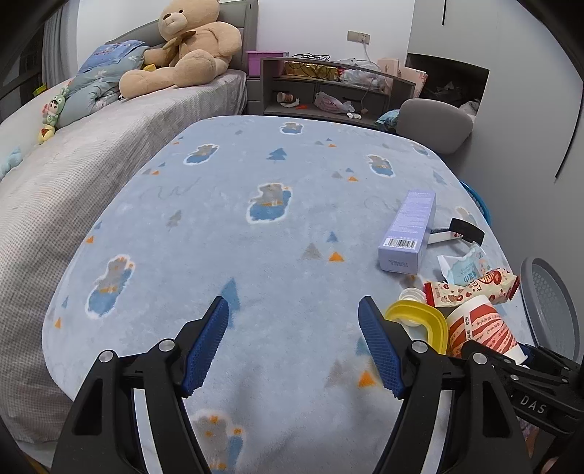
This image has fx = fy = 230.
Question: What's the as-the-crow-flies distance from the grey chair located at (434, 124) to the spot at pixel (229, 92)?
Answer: 98 cm

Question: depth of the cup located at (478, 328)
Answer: 13 cm

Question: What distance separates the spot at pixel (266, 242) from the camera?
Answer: 25 cm

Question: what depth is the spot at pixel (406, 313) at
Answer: 18 cm

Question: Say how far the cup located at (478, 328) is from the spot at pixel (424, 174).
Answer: 37 cm

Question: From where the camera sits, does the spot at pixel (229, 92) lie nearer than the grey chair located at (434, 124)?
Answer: no

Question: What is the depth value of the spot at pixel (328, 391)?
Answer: 15 cm

